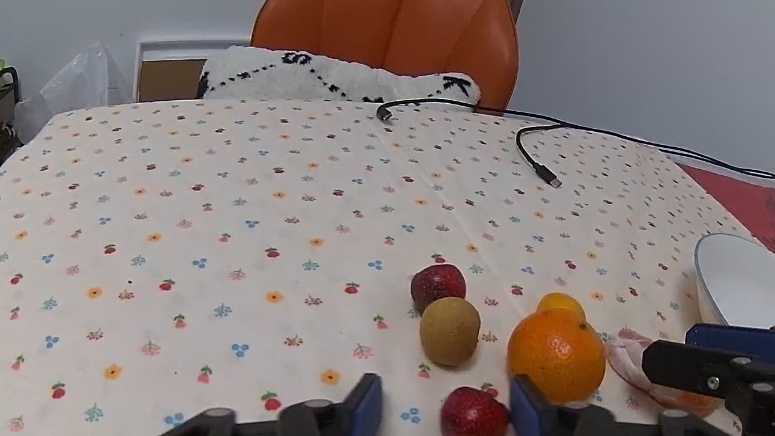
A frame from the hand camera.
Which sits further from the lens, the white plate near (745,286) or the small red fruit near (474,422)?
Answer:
the white plate
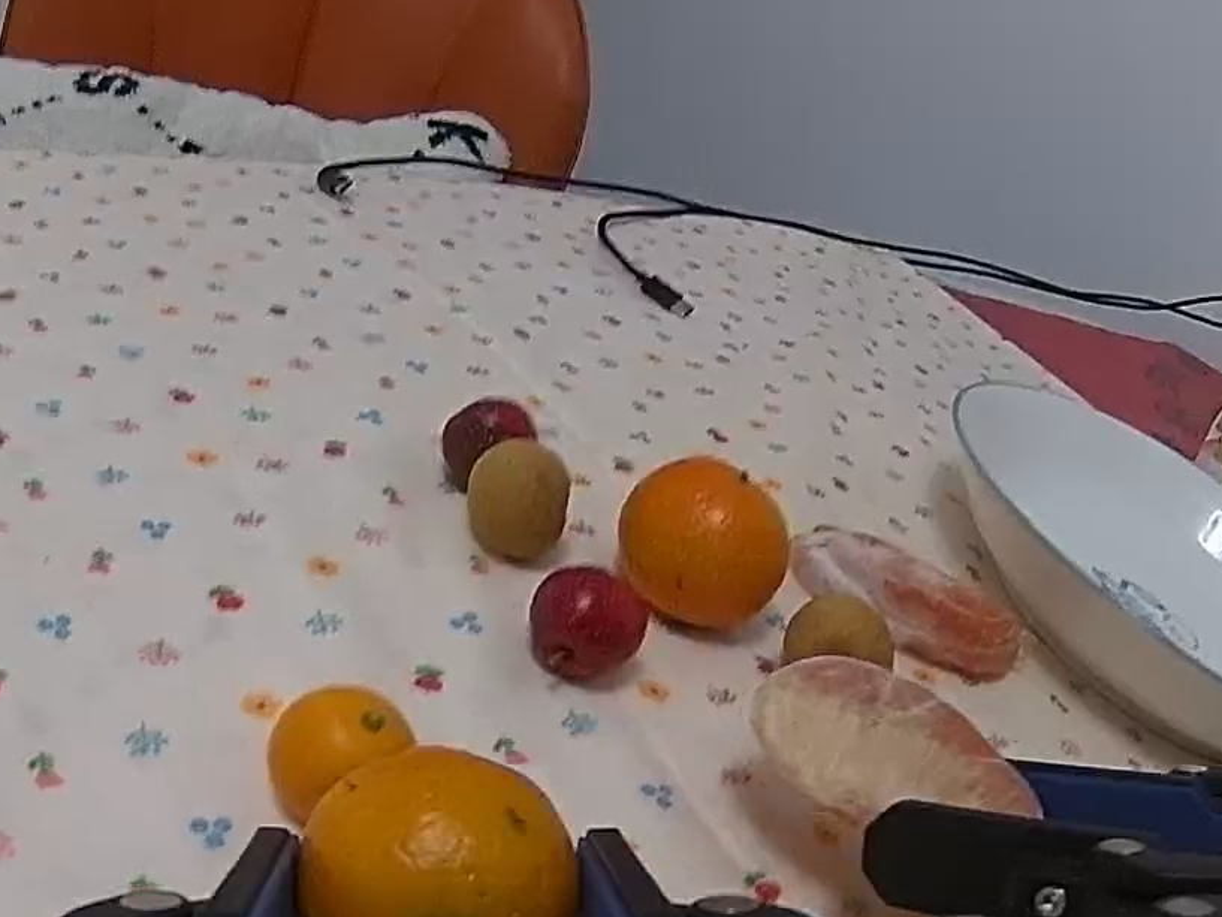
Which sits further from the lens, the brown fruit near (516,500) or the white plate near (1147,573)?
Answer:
the white plate
